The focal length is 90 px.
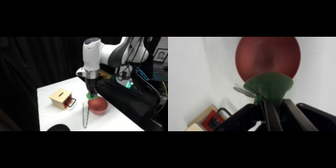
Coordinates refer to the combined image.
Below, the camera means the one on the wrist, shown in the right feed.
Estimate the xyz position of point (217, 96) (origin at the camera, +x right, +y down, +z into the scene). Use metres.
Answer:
(-0.130, 0.042, 0.342)

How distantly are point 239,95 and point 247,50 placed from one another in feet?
0.53

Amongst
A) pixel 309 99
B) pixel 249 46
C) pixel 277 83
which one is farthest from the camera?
pixel 309 99

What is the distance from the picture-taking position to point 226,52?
300 mm

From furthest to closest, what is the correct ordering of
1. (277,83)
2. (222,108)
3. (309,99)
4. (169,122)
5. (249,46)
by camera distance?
(169,122) > (309,99) > (222,108) > (249,46) > (277,83)

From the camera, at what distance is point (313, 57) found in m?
0.29

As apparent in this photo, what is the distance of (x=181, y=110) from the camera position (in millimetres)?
364

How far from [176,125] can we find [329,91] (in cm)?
61.4

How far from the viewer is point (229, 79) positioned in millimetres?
323

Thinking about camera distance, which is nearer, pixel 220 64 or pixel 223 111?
pixel 220 64

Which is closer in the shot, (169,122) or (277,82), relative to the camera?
(277,82)

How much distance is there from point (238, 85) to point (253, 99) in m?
0.07

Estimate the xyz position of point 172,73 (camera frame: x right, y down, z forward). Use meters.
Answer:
(-0.285, -0.043, 0.325)

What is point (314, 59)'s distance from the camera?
0.29m

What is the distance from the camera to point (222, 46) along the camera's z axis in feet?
0.97

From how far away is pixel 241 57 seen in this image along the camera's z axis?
0.27 meters

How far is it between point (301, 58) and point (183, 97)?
17.73 inches

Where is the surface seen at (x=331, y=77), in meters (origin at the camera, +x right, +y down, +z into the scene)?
(0.266, -0.025, 0.306)

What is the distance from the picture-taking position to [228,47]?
0.968 ft

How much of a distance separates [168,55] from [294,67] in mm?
413

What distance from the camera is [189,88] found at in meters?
0.34

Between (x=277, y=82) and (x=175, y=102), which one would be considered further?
(x=175, y=102)

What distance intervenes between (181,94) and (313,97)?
48.8cm
